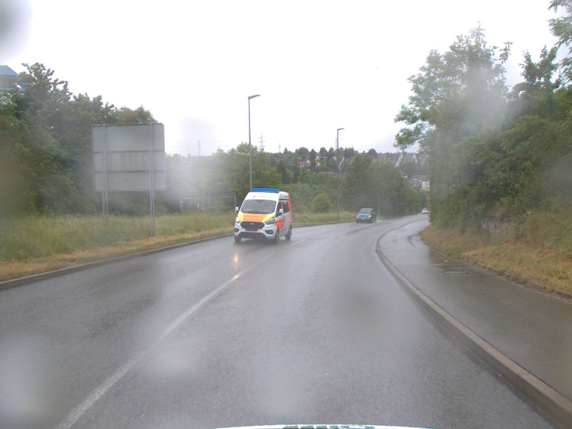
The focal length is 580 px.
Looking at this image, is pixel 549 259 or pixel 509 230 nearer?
pixel 549 259

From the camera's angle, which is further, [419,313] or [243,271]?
[243,271]

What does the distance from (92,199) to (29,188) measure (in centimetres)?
621

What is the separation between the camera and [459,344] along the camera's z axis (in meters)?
7.07

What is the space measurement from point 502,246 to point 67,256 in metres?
11.4

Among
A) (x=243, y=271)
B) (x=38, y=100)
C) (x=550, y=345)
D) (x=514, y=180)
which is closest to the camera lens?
(x=550, y=345)

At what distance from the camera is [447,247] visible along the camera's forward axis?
20906 millimetres

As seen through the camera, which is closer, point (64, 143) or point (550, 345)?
point (550, 345)

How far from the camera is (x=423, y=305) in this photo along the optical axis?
9733mm

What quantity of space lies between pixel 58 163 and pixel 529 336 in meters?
37.7

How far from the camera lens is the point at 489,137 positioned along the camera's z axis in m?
20.1

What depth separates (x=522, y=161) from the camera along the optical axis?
17.7m

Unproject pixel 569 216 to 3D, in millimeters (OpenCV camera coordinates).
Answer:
(6787, 52, 13683)

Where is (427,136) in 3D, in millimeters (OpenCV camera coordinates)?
(9275, -4883, 37712)

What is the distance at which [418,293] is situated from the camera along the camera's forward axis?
1038 cm

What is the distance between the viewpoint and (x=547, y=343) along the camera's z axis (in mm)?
6350

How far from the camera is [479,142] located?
66.3 feet

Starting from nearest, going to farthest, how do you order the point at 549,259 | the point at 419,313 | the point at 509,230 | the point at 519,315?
the point at 519,315 → the point at 419,313 → the point at 549,259 → the point at 509,230

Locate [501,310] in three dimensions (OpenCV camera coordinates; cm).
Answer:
(316, 134, 842)

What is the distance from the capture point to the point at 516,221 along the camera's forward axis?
50.3 ft

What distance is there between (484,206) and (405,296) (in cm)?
1074

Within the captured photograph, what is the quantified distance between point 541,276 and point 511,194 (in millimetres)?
6327

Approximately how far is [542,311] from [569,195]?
7.86 m
